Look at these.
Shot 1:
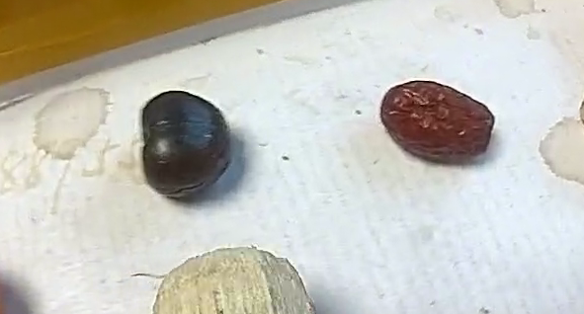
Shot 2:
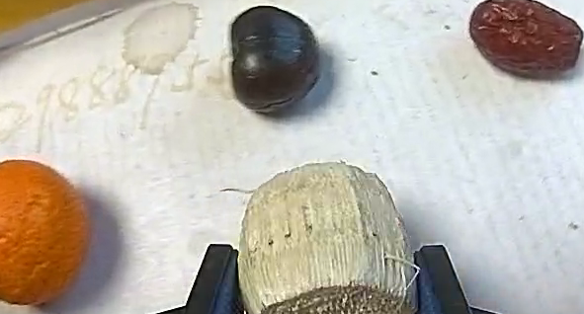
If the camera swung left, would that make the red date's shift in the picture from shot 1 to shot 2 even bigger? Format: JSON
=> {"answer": "yes"}
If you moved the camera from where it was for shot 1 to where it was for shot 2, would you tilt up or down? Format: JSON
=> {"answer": "down"}
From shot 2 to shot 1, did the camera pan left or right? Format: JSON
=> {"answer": "right"}
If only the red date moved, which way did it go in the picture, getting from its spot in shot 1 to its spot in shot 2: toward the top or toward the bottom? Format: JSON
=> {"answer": "toward the top"}
